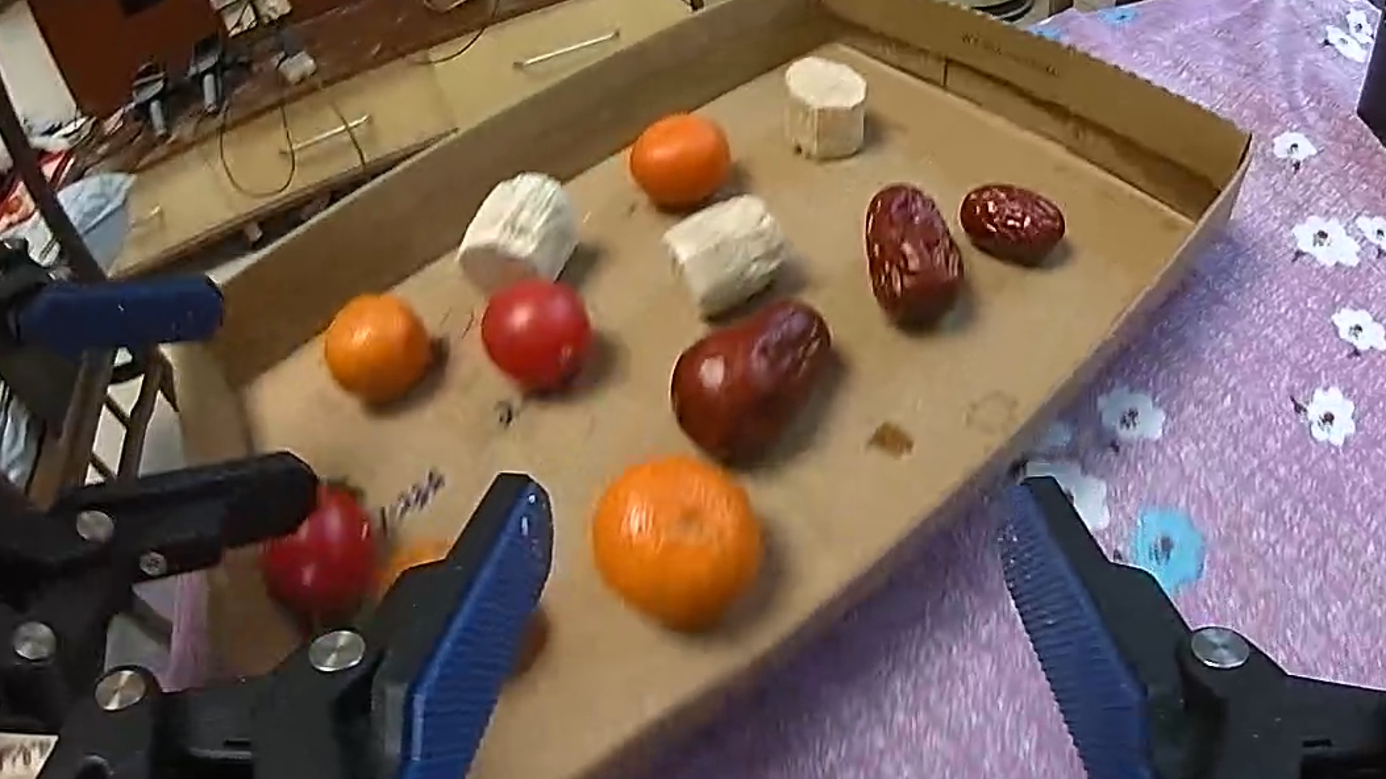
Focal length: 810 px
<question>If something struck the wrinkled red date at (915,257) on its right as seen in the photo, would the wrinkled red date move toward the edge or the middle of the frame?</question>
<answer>The middle</answer>
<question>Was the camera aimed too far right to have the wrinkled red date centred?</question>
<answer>No</answer>
